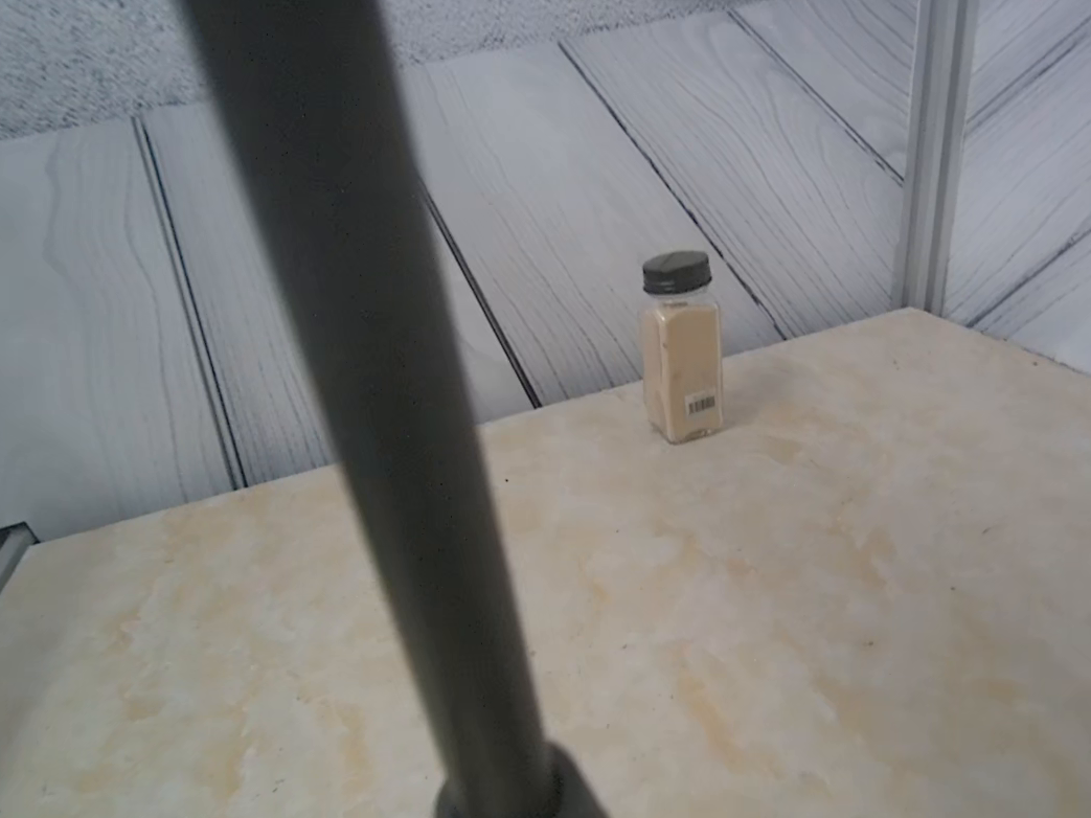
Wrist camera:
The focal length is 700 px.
Q: Find the true width of the spice bottle.
Options: 0.050 m | 0.104 m | 0.149 m | 0.072 m
A: 0.050 m
Q: How far away does the pole sit from the point where this was shot?
Options: 0.048 m | 0.026 m | 0.090 m | 0.014 m
A: 0.048 m
Q: What's the range from the camera to the spice bottle?
Options: 0.441 m | 2.803 m | 0.817 m | 1.514 m
A: 0.441 m
